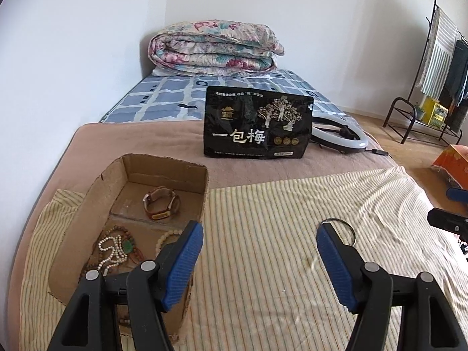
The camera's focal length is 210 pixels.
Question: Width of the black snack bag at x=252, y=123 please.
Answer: ~14.7 centimeters

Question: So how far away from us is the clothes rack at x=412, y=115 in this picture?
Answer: ~153.9 centimeters

